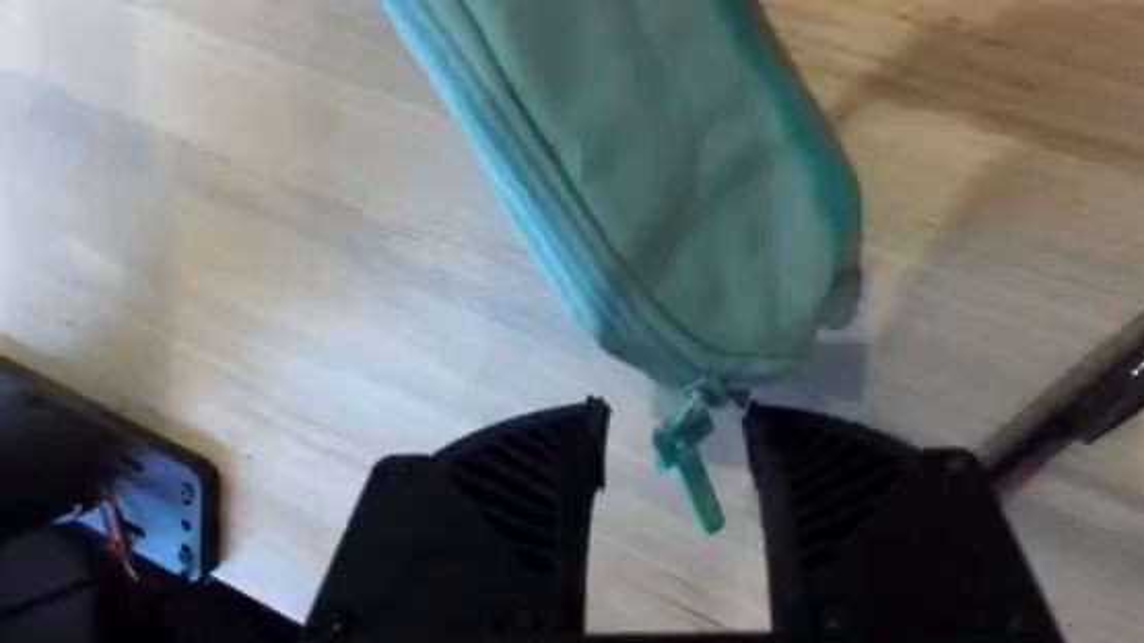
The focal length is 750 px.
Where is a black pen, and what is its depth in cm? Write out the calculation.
Position in the image: (1124, 382)
Endpoints: (1090, 350), (1137, 413)
Size in pixels = √((1137 - 1090)² + (413 - 350)²) = 79 px
True size ≈ 2.1 cm
Depth = focal length · true size / size in pixels = 750 · 2.1 / 79 = 19.9 cm
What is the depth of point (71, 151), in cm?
33.7
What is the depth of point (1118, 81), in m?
0.20
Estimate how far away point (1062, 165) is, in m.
0.21
